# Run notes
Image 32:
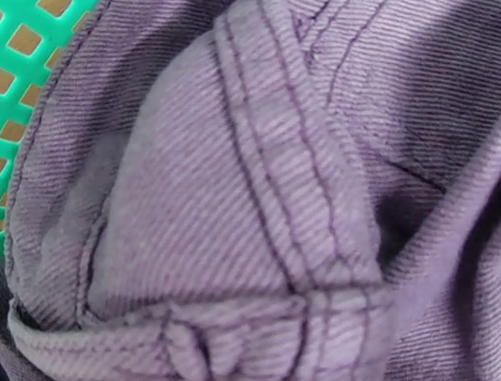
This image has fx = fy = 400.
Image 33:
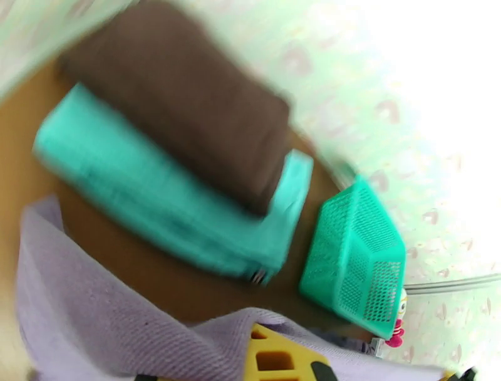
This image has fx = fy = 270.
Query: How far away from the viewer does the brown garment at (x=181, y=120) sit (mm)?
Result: 302 mm
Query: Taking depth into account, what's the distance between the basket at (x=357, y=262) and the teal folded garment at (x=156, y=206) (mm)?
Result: 516 mm
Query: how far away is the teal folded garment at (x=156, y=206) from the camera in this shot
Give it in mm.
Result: 289 mm
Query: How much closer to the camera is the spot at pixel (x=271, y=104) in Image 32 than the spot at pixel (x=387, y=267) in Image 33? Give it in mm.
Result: 546 mm
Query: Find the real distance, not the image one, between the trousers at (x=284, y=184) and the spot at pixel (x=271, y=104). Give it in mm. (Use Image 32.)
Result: 14 mm
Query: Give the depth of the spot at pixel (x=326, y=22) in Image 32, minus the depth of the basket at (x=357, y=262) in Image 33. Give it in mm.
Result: -514 mm
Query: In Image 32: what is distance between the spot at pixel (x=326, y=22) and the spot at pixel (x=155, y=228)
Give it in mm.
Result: 57 mm
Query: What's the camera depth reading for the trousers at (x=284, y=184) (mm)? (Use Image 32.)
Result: 60 mm
